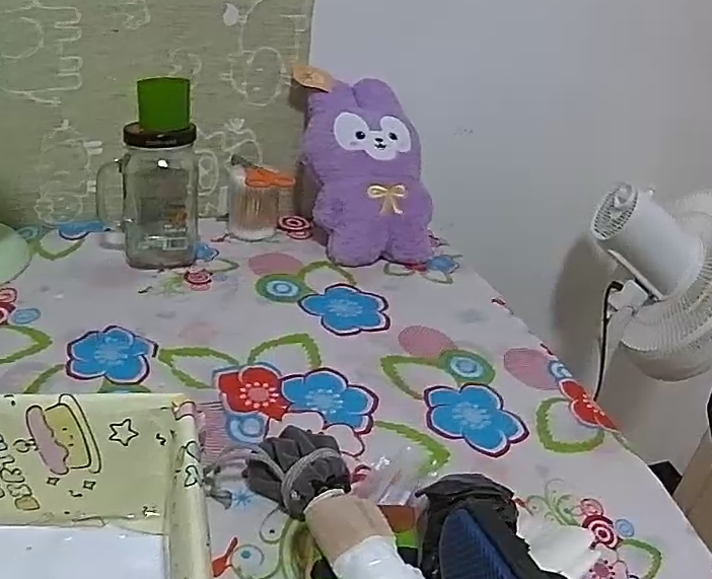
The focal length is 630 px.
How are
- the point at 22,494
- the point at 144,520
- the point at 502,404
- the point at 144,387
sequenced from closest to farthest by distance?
the point at 22,494, the point at 144,520, the point at 144,387, the point at 502,404

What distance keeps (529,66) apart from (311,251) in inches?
16.26

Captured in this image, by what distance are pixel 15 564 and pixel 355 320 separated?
36.0 centimetres

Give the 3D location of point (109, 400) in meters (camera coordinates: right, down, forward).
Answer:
(-0.115, 0.052, 0.275)

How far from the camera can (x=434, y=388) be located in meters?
0.49

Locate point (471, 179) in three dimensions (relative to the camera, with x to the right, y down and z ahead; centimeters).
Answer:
(16.3, -14.9, 84.8)

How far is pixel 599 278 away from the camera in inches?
40.15

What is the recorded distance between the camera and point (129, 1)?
0.60 metres

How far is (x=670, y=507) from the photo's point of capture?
1.306 ft

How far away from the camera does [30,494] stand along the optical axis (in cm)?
27.5

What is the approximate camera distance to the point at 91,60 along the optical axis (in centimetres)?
61.7

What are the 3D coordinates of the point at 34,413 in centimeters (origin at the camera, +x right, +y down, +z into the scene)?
(-14.9, 5.9, 26.1)

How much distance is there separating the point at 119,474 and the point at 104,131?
19.43 inches

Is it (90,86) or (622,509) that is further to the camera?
(90,86)

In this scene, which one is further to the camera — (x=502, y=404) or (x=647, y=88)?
(x=647, y=88)

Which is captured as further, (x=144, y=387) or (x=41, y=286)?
(x=41, y=286)

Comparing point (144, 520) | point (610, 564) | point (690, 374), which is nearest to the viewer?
point (144, 520)

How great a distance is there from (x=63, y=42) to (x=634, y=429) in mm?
1305

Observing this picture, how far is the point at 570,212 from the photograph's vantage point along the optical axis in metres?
0.94

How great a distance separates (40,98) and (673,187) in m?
0.99

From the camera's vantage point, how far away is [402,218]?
0.67m

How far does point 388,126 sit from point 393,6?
15.9cm

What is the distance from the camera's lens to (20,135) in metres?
0.62
